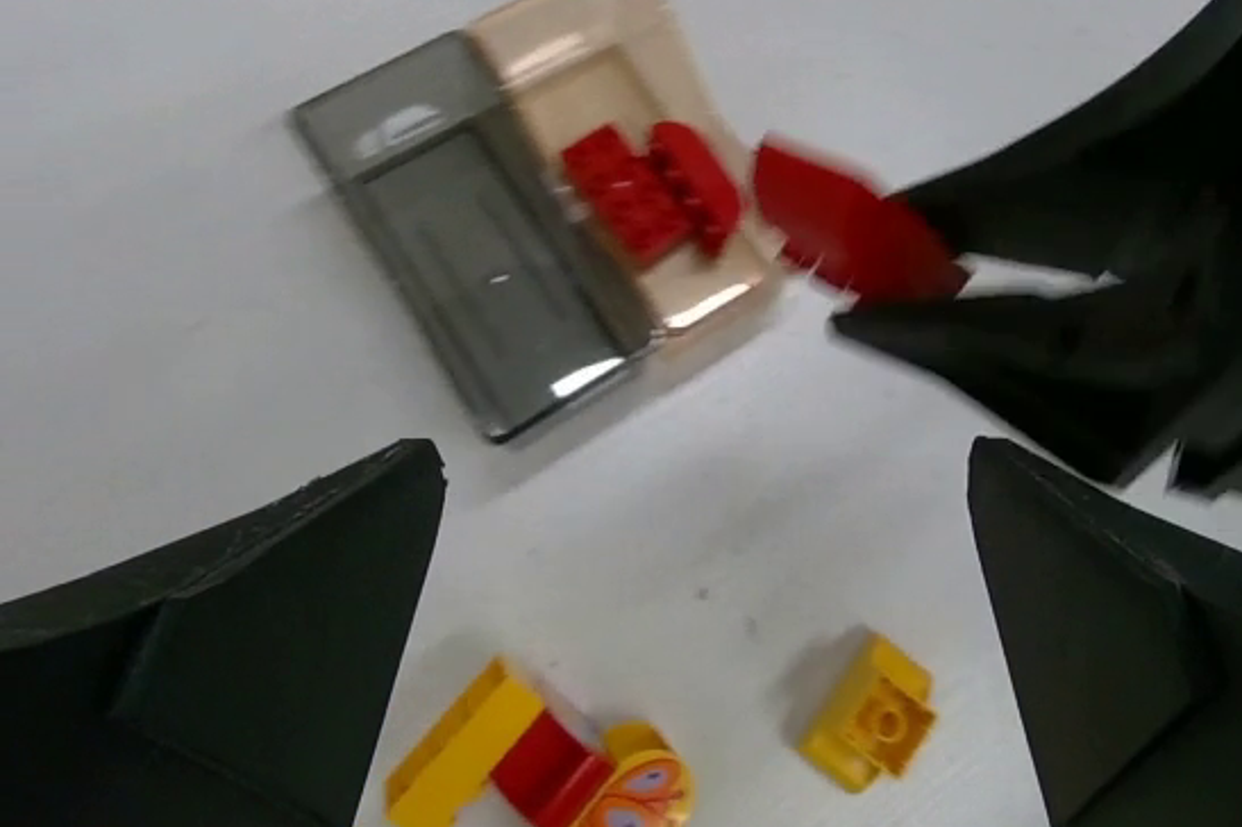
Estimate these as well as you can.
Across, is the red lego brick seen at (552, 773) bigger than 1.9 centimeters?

yep

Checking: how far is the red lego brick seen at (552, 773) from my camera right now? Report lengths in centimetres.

about 31.9 centimeters

